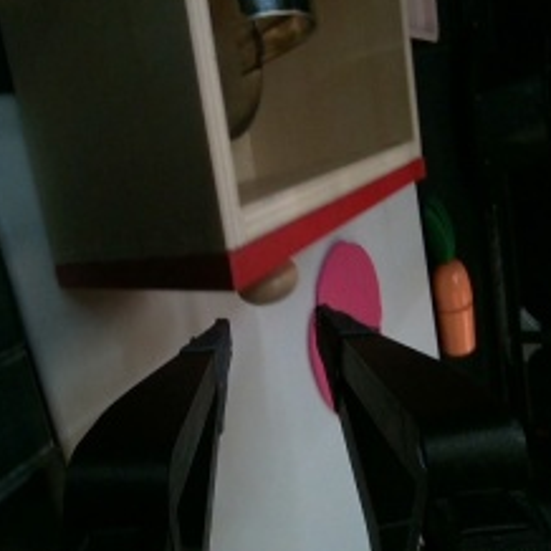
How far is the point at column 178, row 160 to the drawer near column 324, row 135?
10.9 centimeters
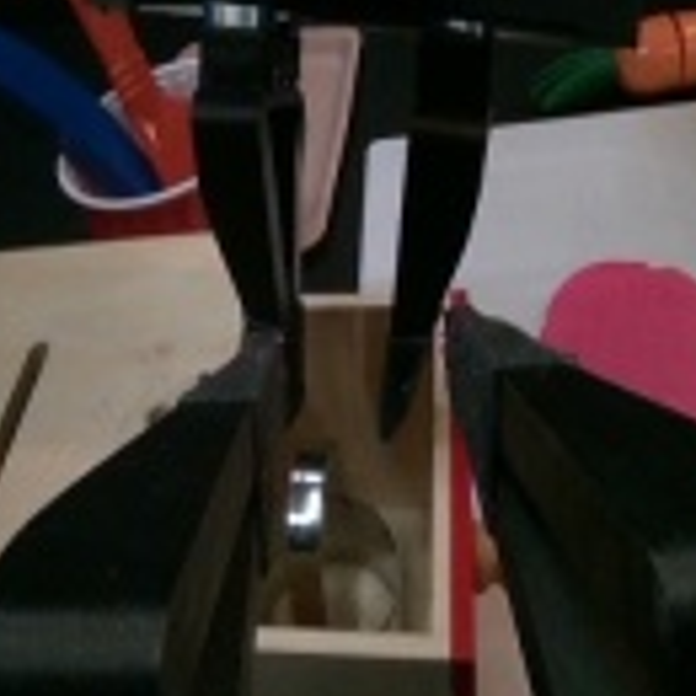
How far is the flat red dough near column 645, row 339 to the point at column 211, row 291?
21.5 centimeters
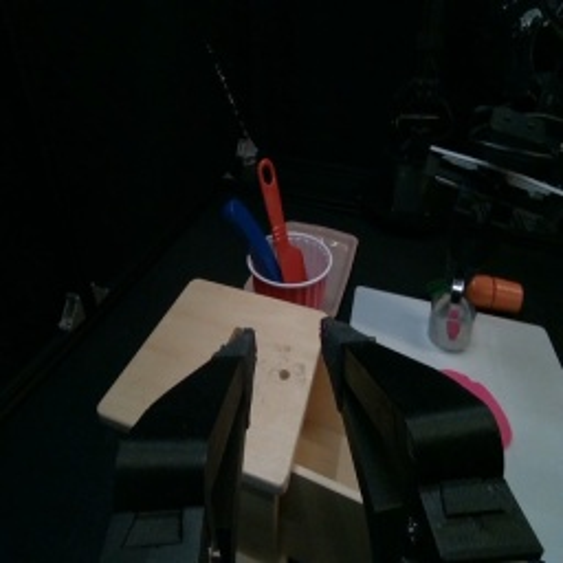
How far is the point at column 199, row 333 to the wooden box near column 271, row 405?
8.7 centimeters
